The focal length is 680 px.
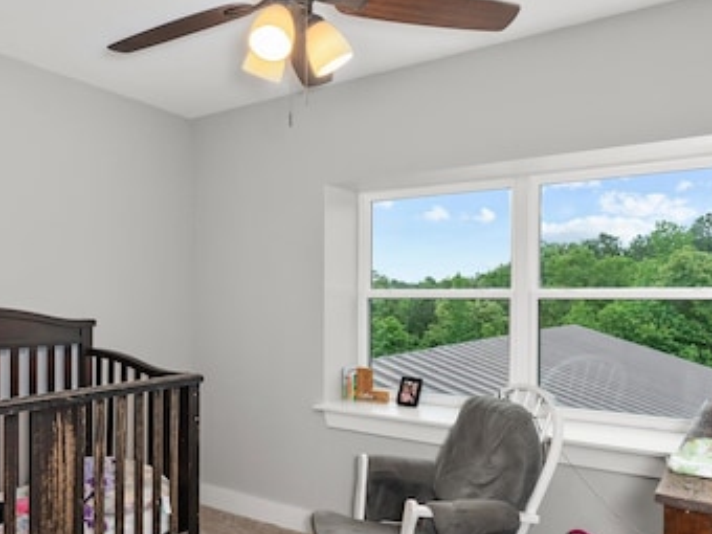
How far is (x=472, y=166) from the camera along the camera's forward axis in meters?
3.08

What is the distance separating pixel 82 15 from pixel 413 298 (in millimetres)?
2016

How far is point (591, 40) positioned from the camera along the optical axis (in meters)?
2.85

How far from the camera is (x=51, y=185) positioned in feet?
9.82

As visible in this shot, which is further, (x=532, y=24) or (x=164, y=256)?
(x=164, y=256)

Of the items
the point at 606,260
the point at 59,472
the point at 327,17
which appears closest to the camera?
the point at 59,472

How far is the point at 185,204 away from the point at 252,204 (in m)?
0.44

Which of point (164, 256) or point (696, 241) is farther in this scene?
point (164, 256)

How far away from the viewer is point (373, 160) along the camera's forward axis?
330cm

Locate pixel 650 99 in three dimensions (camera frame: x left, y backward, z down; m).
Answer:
(-1.04, -2.75, -0.60)

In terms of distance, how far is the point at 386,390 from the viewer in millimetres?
3547

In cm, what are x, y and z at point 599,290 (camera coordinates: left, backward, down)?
(-100, -311, 11)

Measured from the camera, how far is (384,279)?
364 centimetres

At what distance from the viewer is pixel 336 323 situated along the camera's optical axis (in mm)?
3502

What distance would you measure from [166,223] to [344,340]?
3.81 feet

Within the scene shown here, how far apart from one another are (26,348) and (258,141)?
161cm

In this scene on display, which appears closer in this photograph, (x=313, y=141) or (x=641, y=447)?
(x=641, y=447)

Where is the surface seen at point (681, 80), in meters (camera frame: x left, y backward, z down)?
(-1.12, -2.70, -0.65)

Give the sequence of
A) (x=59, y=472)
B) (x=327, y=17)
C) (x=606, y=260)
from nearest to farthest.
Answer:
(x=59, y=472), (x=327, y=17), (x=606, y=260)

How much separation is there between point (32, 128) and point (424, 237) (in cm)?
195

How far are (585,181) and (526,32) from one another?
692 mm

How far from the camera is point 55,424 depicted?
2.09 m

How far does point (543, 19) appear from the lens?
9.20ft
